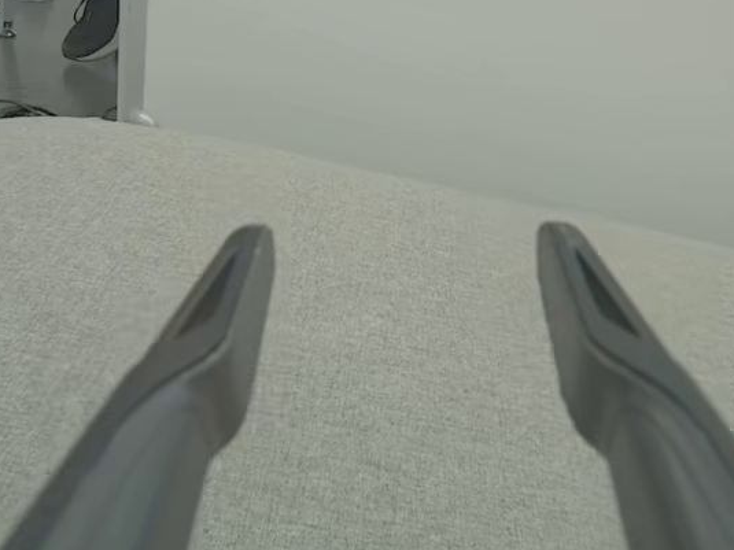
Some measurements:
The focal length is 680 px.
Prompt: Which is further into the scene, the point at 229,321 or the point at 122,306?
Response: point at 122,306

Prompt: The point at 203,541 to the point at 384,287, how far (millimetres)? Digits only.
Response: 161

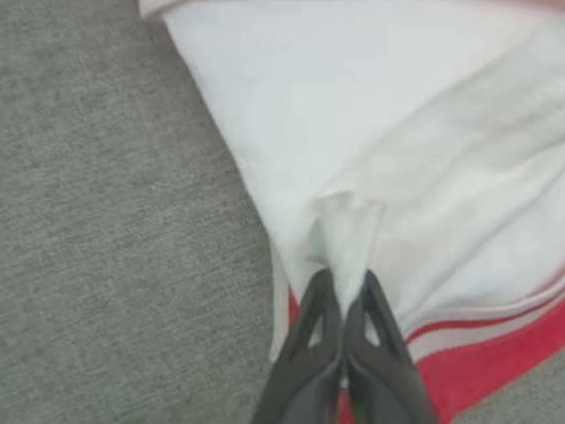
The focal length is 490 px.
Prompt: The garment at 488,136 to the point at 214,306, how far (millimetres)? Digits only.
Response: 85

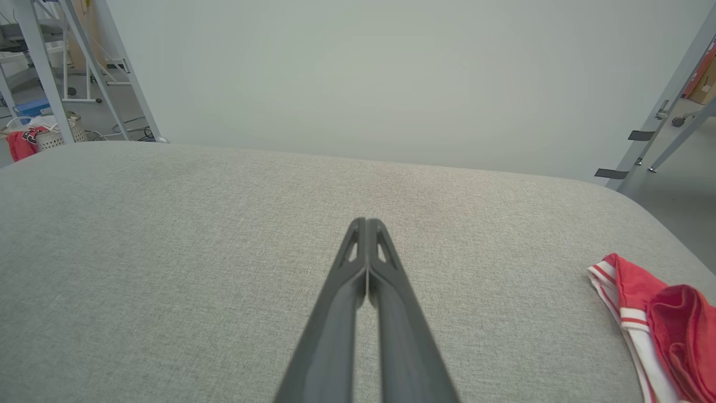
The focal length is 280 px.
Prompt: The point at 409,173 to the garment at 635,288, how far (millimetres)? Digits only.
Response: 278

